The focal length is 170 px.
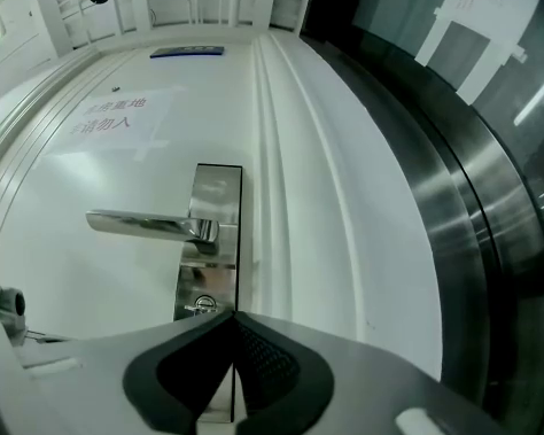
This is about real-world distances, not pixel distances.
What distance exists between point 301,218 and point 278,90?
300 mm

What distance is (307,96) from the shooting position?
0.992 feet

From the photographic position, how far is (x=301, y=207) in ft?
0.65

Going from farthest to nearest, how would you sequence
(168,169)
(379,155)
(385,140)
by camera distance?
(385,140)
(379,155)
(168,169)

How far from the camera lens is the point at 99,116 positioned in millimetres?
251

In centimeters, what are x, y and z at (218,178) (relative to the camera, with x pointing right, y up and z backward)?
(-7.4, 5.6, -23.4)

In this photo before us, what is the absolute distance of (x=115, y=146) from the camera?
8.86 inches

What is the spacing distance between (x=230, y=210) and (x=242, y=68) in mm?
513

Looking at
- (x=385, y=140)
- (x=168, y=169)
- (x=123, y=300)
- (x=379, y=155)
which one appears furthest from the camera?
(x=385, y=140)

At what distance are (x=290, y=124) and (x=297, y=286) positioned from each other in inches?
9.49

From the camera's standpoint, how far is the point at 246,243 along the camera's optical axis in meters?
0.20

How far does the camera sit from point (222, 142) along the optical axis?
0.893ft

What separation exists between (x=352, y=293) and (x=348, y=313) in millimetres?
20

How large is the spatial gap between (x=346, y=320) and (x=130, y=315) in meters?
0.23

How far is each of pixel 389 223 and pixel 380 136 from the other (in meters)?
0.23

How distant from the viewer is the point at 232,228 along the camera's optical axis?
0.658 ft

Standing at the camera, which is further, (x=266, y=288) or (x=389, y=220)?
(x=389, y=220)

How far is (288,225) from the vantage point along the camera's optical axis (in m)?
0.19

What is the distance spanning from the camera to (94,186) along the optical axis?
185 mm

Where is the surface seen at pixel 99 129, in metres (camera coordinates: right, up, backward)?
(-0.353, 0.198, -0.235)

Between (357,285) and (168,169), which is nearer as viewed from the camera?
(357,285)

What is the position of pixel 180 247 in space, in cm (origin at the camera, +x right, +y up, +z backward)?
(-10.8, -3.5, -18.6)

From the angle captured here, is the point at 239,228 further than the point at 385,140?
No
